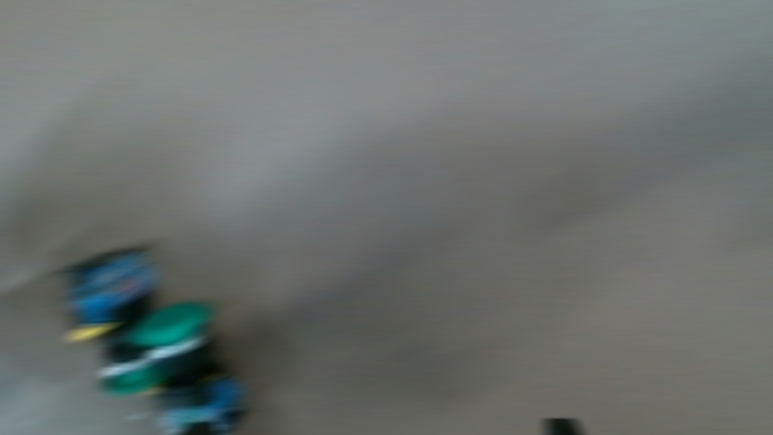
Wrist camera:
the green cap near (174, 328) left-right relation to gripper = left
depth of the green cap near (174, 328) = 29.5 cm
